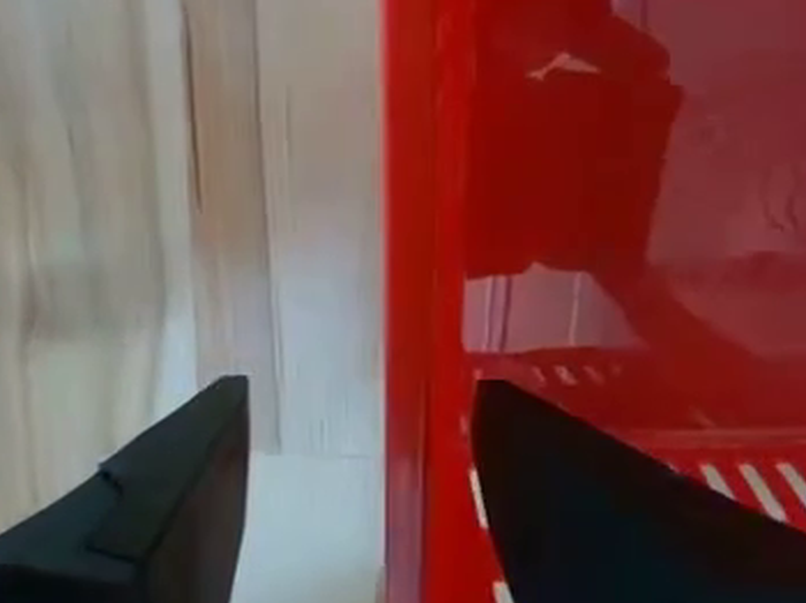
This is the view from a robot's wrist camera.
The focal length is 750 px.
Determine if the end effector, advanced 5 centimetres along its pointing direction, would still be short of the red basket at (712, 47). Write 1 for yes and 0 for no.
0
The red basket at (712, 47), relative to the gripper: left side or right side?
right
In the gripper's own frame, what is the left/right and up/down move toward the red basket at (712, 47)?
5.6 centimetres to the right / 5.1 centimetres up
